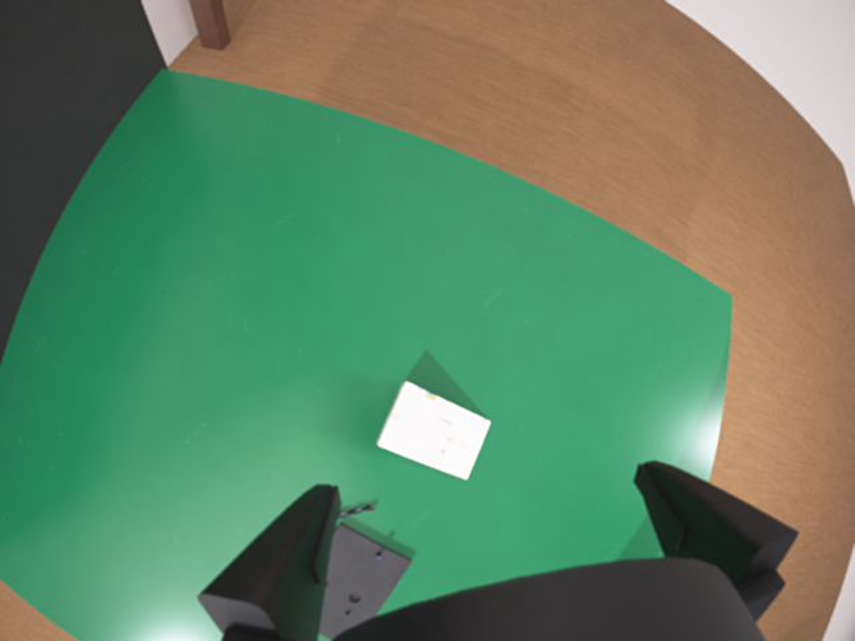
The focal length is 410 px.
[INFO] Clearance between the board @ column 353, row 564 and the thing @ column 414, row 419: 107 mm
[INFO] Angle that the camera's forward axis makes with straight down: 16°
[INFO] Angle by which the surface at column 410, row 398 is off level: 16°
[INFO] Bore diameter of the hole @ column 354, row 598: 15 mm
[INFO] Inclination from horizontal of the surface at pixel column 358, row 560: 0°
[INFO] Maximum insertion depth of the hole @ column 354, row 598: 5 mm
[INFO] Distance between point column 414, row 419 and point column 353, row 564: 193 mm
